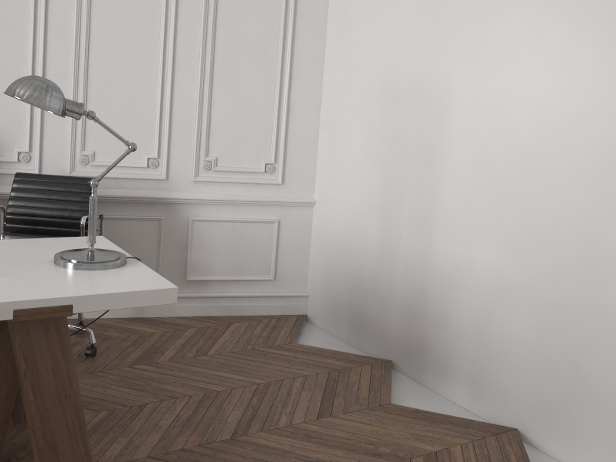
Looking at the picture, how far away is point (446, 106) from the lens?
11.5ft

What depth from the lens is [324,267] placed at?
14.8 feet

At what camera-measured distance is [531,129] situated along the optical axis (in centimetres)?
308

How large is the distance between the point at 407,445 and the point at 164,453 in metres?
1.02

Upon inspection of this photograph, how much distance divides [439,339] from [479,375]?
296 millimetres

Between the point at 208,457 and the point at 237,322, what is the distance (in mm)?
1679

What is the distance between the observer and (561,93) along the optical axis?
2.94m

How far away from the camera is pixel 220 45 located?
418 centimetres

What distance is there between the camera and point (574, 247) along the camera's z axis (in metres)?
2.94

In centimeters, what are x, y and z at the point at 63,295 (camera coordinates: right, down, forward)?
(-78, 20, 217)

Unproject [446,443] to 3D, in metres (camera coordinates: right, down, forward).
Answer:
(0.60, 0.91, 3.05)

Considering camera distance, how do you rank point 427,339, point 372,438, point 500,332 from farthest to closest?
point 427,339 > point 500,332 > point 372,438

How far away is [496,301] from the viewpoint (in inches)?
130

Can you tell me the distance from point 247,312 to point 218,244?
0.51 meters

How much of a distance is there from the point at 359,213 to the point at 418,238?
0.54 m

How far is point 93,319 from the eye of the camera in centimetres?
424

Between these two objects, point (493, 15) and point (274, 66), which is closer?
point (493, 15)

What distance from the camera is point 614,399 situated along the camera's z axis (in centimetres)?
284

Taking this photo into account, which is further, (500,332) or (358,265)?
(358,265)

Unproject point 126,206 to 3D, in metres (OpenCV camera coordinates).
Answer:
(-1.13, -0.15, 4.20)

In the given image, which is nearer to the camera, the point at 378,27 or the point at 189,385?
the point at 189,385

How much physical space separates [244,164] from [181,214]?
1.70 feet

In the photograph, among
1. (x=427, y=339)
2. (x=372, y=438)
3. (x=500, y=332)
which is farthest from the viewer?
(x=427, y=339)
